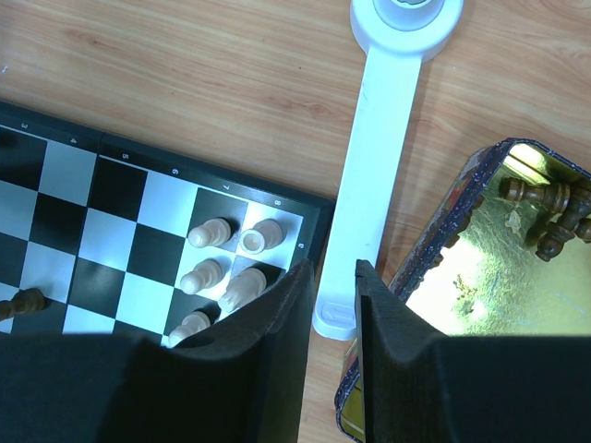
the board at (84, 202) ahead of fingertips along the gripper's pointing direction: 8cm
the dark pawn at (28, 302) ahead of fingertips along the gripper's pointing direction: 3cm
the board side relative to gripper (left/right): left
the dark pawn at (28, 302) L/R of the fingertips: left
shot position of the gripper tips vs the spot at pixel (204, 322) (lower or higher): higher
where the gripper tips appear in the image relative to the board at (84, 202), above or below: below
